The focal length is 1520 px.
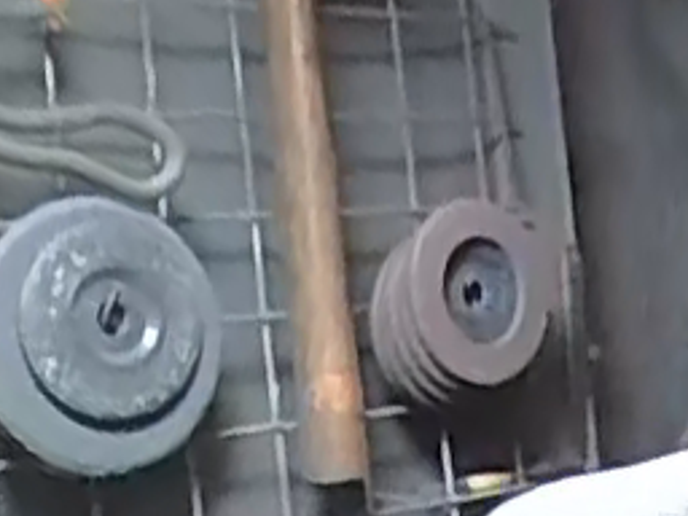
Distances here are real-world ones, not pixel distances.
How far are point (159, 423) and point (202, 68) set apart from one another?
0.608ft

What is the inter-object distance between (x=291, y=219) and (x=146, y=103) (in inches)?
3.57

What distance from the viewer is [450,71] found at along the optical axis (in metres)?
0.831

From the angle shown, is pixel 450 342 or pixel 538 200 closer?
pixel 450 342

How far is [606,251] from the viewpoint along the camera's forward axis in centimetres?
97.7

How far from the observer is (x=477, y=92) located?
84.3cm

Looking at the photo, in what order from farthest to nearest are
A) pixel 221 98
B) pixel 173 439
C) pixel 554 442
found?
pixel 554 442 > pixel 221 98 > pixel 173 439

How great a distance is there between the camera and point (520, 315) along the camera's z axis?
808 millimetres

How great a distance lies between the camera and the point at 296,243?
0.732 metres

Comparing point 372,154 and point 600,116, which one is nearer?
point 372,154

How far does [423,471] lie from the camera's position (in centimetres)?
81.6

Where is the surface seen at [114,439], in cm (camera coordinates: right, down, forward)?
(-10.2, 8.1, 67.2)

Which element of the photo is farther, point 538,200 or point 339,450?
point 538,200

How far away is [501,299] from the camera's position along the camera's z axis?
0.786 meters

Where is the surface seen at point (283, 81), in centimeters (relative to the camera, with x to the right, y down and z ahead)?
(-3.0, -8.6, 75.6)

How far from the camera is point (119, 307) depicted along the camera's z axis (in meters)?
0.684

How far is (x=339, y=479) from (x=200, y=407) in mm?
97

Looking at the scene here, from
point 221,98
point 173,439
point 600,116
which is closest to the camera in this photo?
point 173,439

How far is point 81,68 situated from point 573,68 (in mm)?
330

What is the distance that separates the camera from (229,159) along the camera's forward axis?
765mm

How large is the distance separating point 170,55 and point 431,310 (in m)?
0.179

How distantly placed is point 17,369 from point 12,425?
1.03 inches

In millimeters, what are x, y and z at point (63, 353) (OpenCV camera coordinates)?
(-123, 42, 665)
